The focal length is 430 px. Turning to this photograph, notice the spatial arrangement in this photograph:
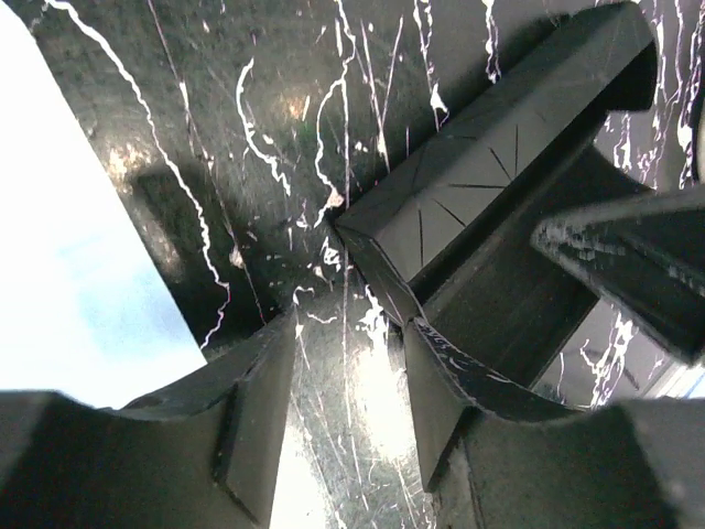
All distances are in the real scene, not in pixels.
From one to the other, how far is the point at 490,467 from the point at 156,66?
0.382 ft

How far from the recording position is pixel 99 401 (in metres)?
0.12

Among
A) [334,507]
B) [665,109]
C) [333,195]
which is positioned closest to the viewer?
[333,195]

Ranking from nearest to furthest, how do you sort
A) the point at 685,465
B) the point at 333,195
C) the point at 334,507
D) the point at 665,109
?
the point at 685,465 < the point at 333,195 < the point at 334,507 < the point at 665,109

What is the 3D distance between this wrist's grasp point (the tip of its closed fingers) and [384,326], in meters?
0.04

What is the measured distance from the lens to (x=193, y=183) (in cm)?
12.2

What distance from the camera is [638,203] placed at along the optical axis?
0.17m

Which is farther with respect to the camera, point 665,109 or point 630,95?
point 665,109

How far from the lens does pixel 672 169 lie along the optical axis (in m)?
0.31

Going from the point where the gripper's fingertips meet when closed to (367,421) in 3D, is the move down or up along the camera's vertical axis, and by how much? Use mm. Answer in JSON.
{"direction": "down", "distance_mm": 49}

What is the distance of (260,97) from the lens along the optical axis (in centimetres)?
12.6

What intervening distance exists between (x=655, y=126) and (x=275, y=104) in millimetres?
270

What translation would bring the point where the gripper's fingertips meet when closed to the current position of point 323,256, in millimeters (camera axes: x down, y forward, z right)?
(-24, 5, -9)

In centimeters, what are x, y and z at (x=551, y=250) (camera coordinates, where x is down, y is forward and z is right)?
(-0.8, 19.2, 8.9)

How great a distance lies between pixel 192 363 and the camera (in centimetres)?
13.6

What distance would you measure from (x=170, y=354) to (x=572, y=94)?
0.17 m

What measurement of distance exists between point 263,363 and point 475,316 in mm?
127

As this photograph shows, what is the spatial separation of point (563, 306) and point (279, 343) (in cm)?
14.8

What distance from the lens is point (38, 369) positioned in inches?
4.38

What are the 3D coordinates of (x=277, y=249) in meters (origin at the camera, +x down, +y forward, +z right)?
(-0.006, 0.143, -0.026)

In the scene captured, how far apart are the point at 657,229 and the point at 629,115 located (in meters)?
0.13

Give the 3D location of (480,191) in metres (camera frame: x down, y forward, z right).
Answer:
(-0.027, 0.149, 0.044)

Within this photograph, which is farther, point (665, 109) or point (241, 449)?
point (665, 109)

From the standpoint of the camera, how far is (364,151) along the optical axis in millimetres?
152

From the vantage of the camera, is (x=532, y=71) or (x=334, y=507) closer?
(x=532, y=71)

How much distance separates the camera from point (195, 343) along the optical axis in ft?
0.44

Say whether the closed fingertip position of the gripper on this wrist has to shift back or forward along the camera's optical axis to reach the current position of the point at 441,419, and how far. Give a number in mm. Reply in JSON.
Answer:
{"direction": "back", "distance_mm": 57}
